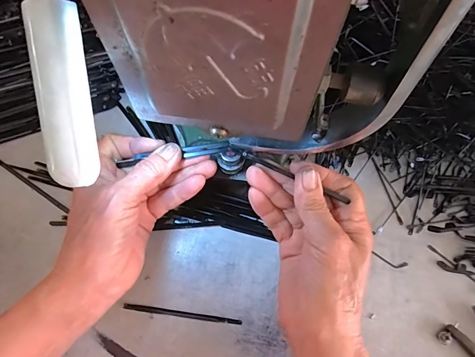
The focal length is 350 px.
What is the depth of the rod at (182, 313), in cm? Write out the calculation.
Edge pixels: (123, 305), (242, 322)
Actual size: about 10.1 cm
Size in pixels = sqrt((242 - 123)^2 + (322 - 305)^2) = 120 px
Depth = focal length * actual size / size in pixels = 350 * 10.1 / 120 = 29.5 cm
